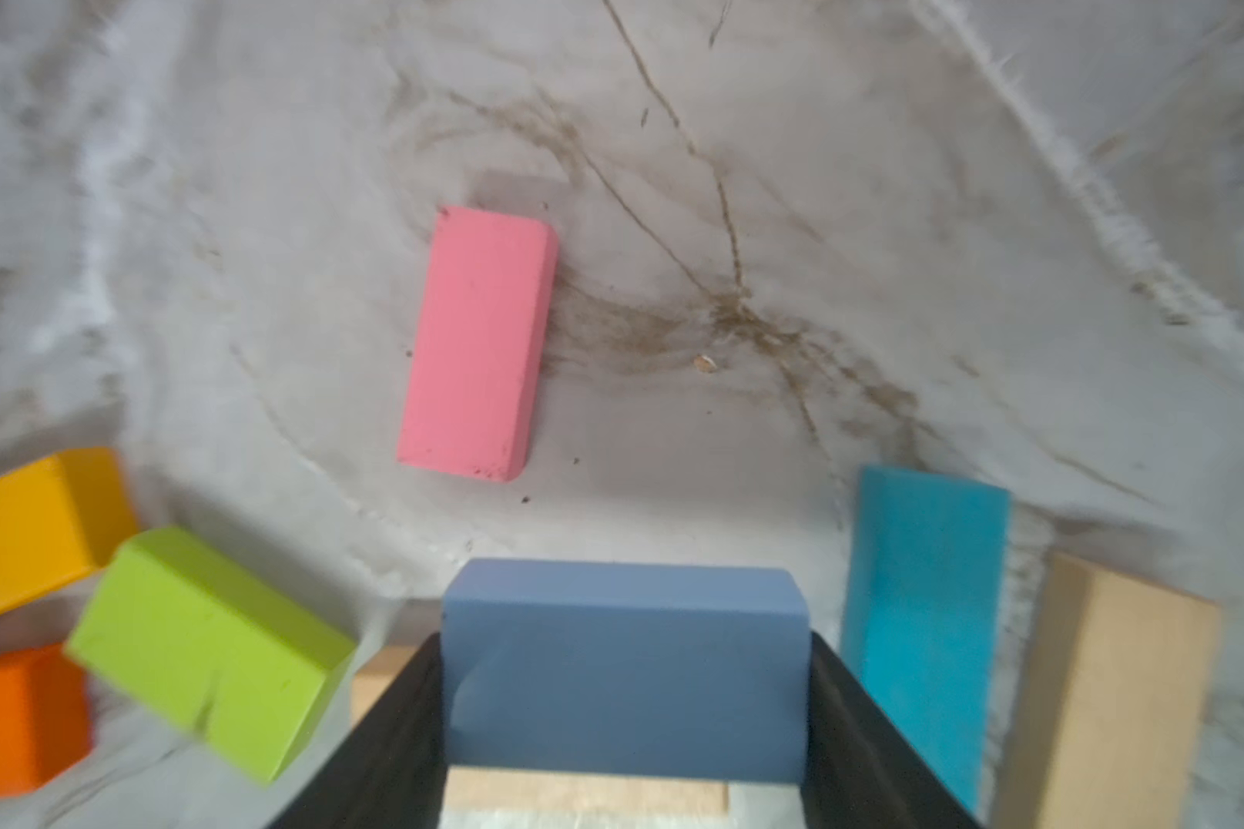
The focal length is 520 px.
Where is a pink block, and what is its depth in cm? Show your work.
Location: (476, 345)
Edge pixels: (416, 334), (542, 355)
Apparent span = √((542 - 416)² + (355 - 334)²) = 128 px
Physical span ≈ 3.1 cm
Depth = focal length · physical span / apparent span = 520 · 3.1 / 128 = 12.6 cm
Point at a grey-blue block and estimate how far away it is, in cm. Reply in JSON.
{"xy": [624, 666], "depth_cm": 8.2}
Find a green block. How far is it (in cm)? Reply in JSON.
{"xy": [209, 649], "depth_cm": 12.5}
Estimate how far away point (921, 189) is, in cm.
13.7
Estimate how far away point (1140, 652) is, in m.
0.12
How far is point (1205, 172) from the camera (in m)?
0.14
